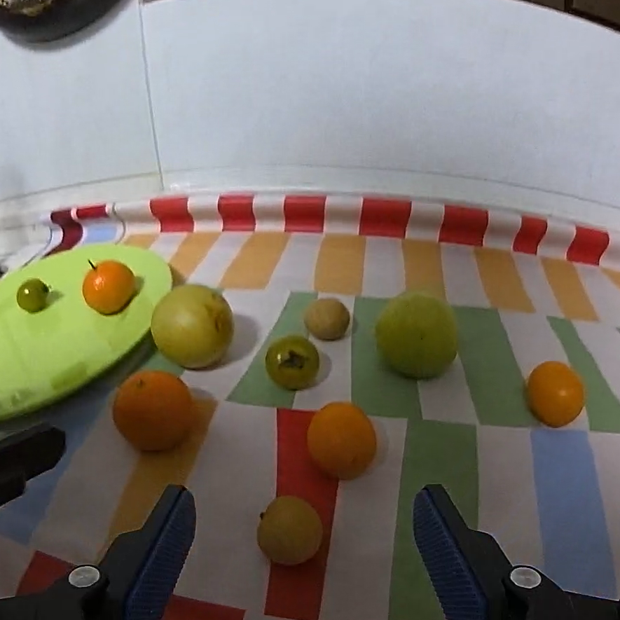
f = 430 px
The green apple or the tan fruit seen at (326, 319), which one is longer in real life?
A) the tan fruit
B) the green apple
B) the green apple
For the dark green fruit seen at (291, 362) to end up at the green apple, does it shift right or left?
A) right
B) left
A) right
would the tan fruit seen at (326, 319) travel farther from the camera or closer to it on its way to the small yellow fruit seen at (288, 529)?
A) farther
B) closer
B) closer
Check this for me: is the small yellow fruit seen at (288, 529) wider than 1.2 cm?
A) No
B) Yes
B) Yes
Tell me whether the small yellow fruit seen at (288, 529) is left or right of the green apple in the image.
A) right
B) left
B) left
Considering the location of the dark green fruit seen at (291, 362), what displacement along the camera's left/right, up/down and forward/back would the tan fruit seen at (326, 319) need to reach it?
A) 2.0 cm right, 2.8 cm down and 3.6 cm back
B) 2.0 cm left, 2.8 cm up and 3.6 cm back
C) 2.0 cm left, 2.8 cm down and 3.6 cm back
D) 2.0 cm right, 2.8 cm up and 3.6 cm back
C) 2.0 cm left, 2.8 cm down and 3.6 cm back
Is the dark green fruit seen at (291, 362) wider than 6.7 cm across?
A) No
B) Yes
A) No
